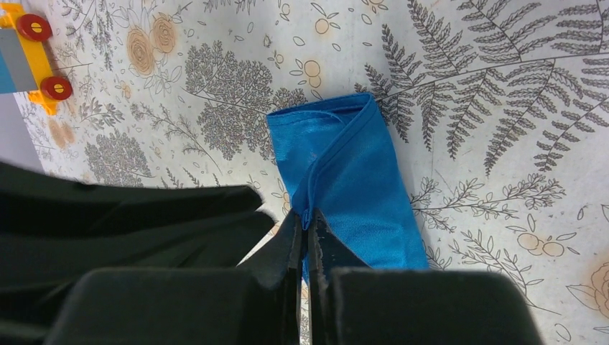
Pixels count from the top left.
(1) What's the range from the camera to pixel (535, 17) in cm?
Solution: I'd estimate 12.4 cm.
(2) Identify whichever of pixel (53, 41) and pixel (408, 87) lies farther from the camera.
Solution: Pixel (53, 41) is further.
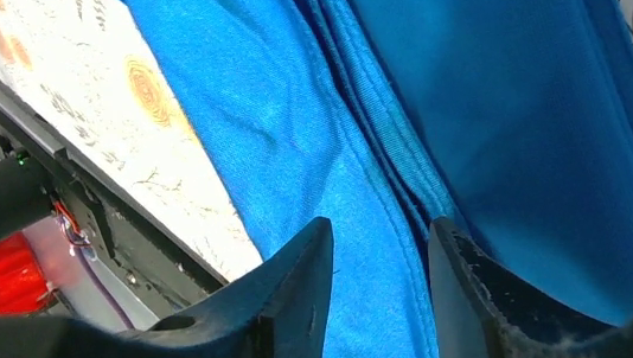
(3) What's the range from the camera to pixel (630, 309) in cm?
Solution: I'd estimate 11.7 cm.
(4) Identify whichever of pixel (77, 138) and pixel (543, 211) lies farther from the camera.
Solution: Pixel (77, 138) is further.
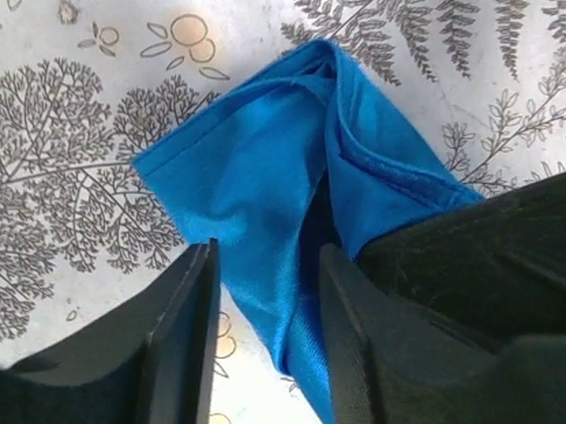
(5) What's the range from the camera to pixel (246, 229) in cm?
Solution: I'd estimate 16.3 cm.
